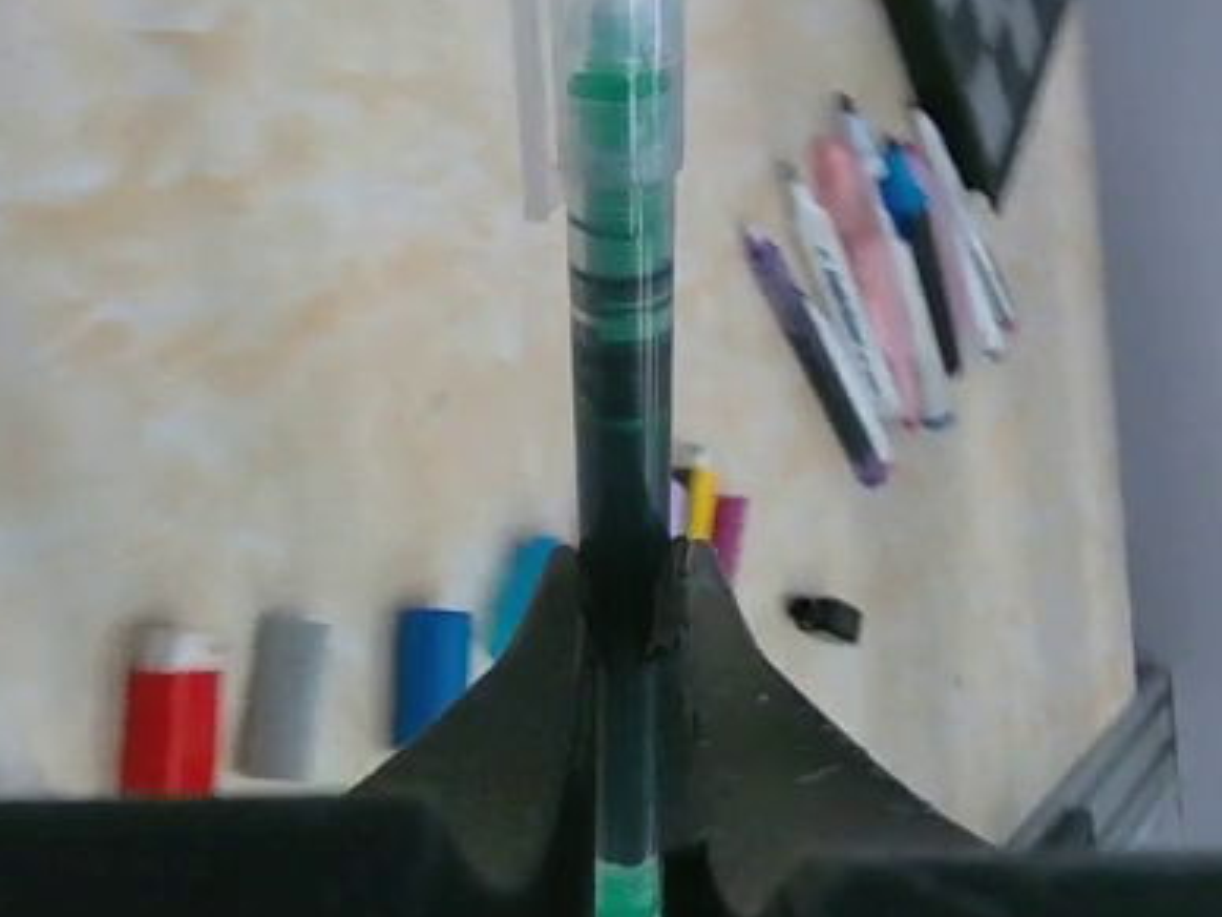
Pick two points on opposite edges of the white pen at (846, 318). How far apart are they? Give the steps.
Real span ≈ 10.3 cm
Edge pixels: (789, 164), (886, 425)
Span in pixels = √((886 - 789)² + (425 - 164)²) = 278 px
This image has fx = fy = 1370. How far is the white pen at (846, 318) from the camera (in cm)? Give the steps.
Distance from the camera = focal length × real span / span in pixels = 1370 × 10.3 / 278 = 50.8 cm
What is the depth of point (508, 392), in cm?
33.2
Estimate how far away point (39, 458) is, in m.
0.23
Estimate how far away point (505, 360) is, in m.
0.33
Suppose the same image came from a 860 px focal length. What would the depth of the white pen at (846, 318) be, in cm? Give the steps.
Distance from the camera = focal length × real span / span in pixels = 860 × 10.3 / 278 = 31.9 cm
